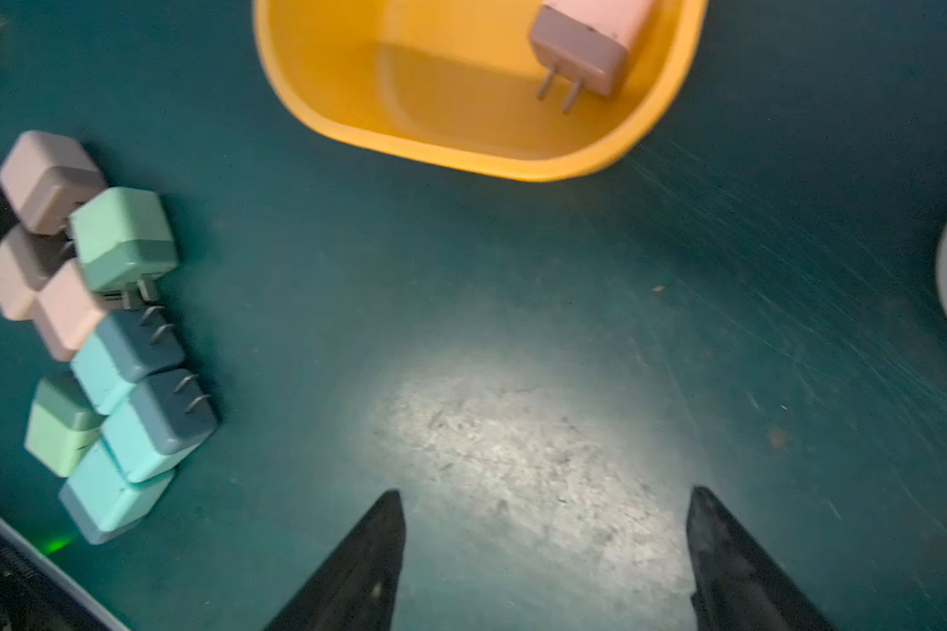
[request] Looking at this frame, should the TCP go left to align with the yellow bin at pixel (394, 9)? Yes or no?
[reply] Yes
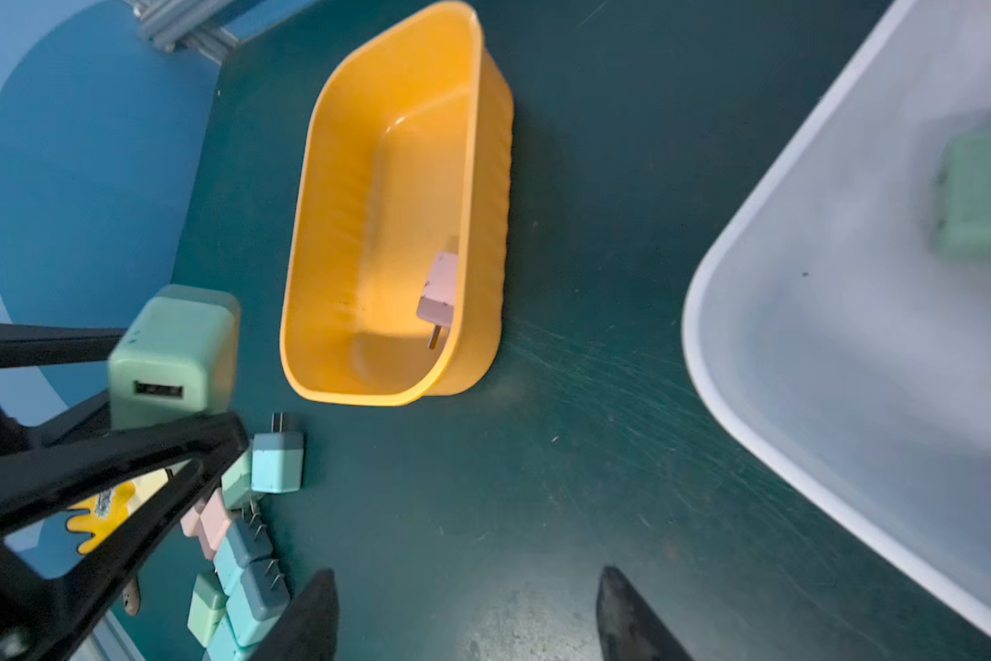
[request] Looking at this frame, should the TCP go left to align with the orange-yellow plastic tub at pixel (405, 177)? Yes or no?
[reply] Yes
